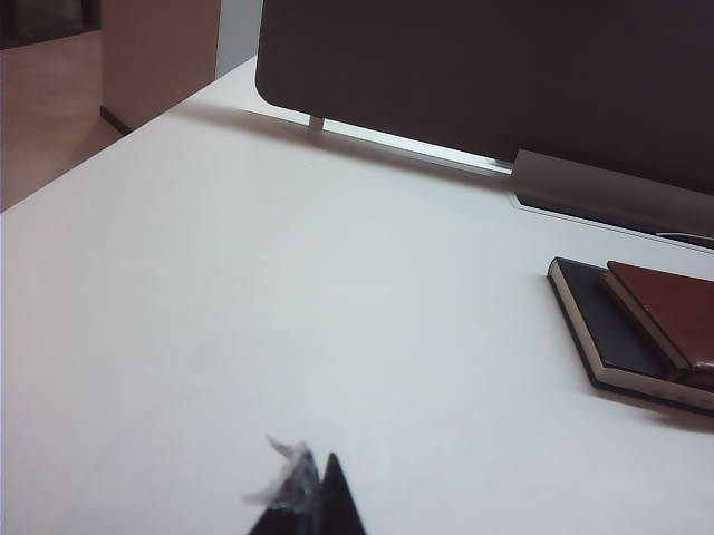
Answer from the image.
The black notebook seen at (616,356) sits 15 inches from the camera.
